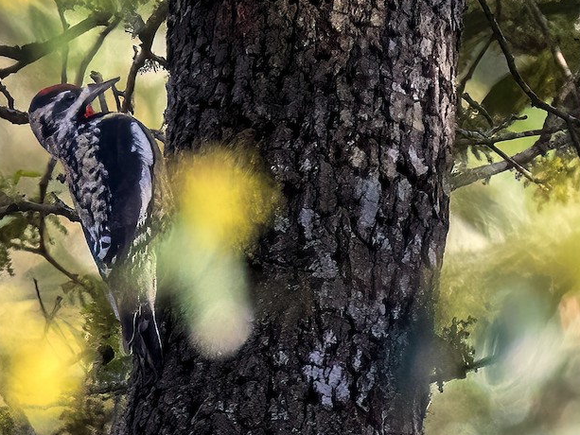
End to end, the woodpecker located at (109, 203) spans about 202 millimetres.
